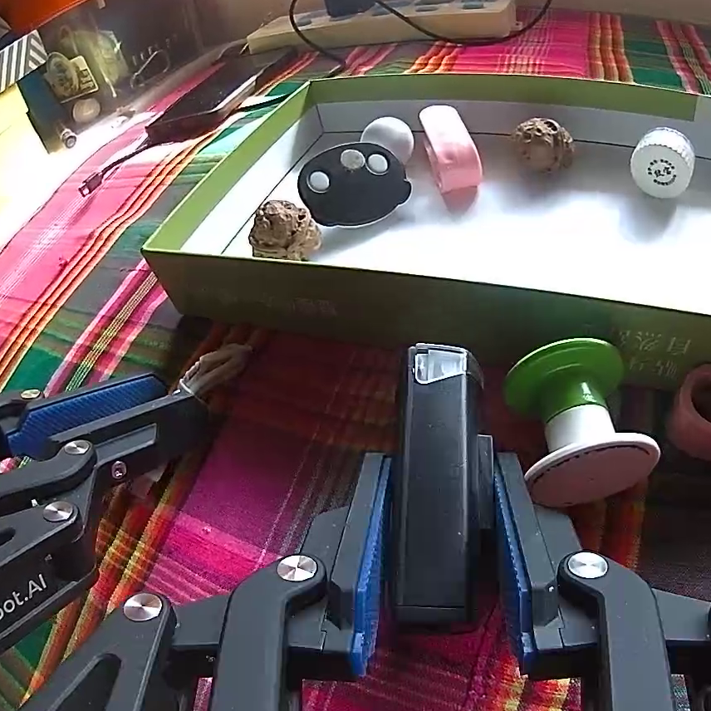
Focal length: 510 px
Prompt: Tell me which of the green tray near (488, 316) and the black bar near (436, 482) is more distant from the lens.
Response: The green tray

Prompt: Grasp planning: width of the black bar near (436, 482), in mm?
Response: 21 millimetres

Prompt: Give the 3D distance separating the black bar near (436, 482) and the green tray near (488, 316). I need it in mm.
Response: 53 millimetres

